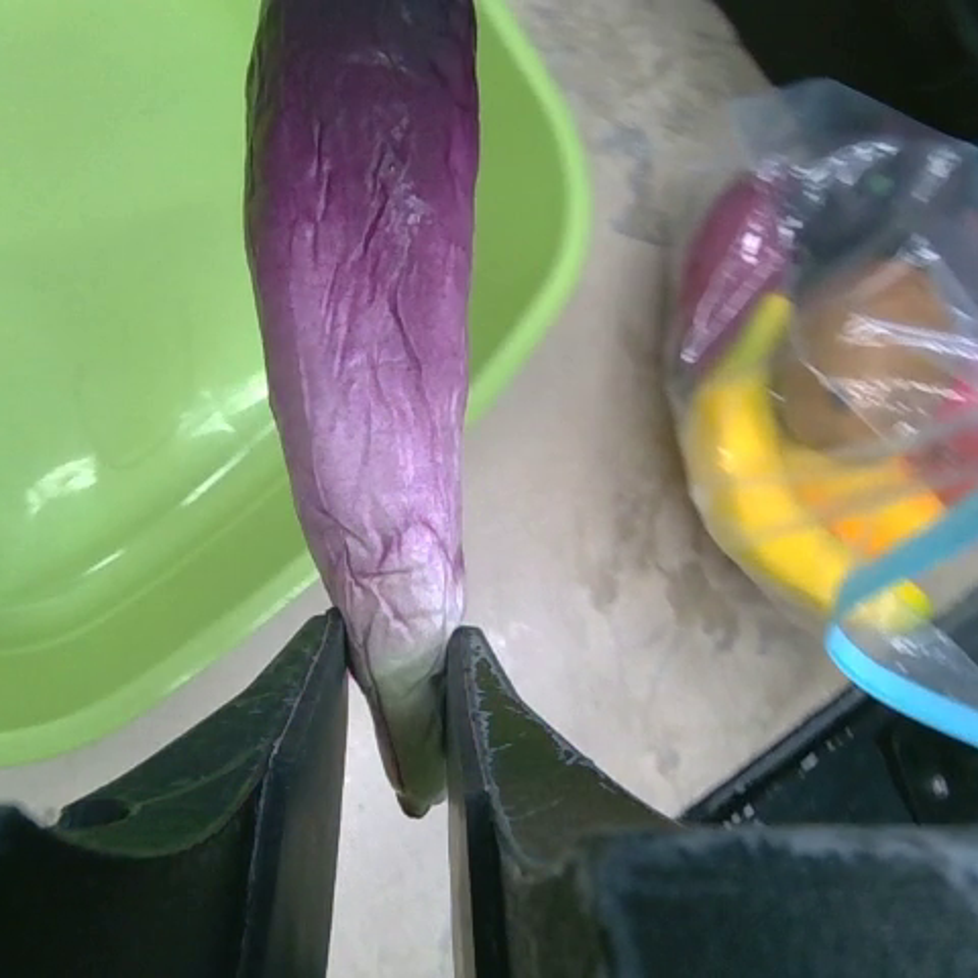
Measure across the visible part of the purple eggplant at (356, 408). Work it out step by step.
Real size ≈ 3.0 cm
Edges: (272, 408), (463, 408)
Size in the image = 463 - 272 = 191 px
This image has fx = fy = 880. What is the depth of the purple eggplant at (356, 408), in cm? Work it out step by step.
Distance from the camera = focal length · real size / size in the image = 880 · 3.0 / 191 = 13.8 cm
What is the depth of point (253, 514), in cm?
29.0
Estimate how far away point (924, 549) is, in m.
0.282
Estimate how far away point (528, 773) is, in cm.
8.4
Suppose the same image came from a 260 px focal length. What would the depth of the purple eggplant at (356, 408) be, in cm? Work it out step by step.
Distance from the camera = focal length · real size / size in the image = 260 · 3.0 / 191 = 4.1 cm
